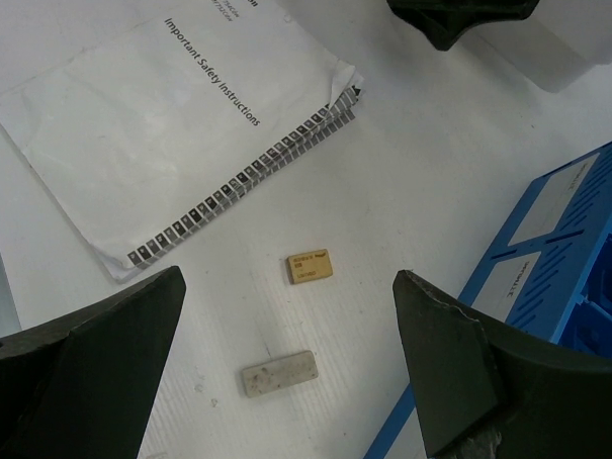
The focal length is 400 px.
Do you have the grey eraser in sight?
Answer:
yes
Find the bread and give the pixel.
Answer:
I can't find the bread in this picture.
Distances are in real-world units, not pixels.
The spot at 608,51 from the spot at 523,373, distance?
Answer:
About 41.1 cm apart.
